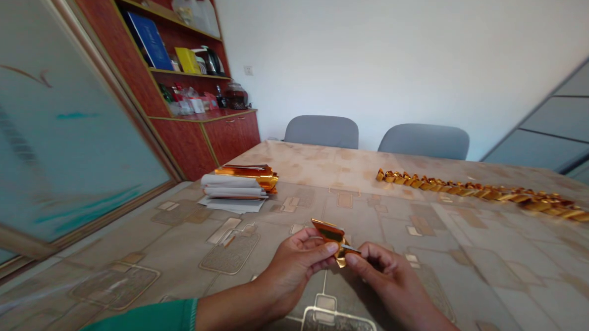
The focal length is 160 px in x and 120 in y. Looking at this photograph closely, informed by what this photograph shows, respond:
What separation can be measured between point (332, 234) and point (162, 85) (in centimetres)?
169.3

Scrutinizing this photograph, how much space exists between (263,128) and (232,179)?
1.70 m

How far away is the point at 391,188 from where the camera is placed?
1.452 ft

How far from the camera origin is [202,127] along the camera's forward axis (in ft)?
3.92

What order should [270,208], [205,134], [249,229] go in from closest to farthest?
[249,229]
[270,208]
[205,134]

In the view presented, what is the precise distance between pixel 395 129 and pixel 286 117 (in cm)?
124.6

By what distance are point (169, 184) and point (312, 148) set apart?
4.928 ft

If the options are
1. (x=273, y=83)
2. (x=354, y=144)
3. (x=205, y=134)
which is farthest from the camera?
(x=273, y=83)

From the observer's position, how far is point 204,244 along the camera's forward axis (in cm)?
29.6

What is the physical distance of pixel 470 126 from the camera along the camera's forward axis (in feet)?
4.00

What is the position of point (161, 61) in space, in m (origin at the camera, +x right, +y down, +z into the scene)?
(-0.828, -0.872, 1.100)

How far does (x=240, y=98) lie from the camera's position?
1.63 m

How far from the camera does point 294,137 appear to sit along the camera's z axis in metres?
0.87

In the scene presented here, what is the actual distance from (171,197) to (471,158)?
2193mm

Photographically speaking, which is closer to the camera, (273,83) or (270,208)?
(270,208)

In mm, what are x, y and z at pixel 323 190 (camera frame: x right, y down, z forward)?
(84, 94, 433)

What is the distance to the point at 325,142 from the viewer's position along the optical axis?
2.822 ft

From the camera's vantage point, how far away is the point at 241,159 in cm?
61.4

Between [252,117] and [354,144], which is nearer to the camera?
[354,144]

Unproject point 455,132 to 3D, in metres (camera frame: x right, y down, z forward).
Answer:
(0.773, -0.212, 0.658)

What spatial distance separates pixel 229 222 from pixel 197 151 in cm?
118.5

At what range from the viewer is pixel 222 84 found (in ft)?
5.47

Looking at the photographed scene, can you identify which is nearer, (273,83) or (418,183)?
(418,183)
